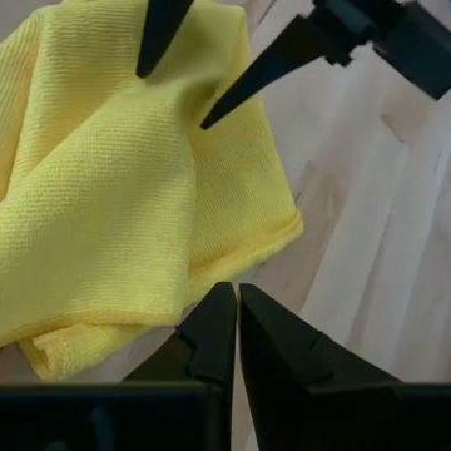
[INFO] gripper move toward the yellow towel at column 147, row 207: 3 centimetres left, 1 centimetre up, 6 centimetres forward
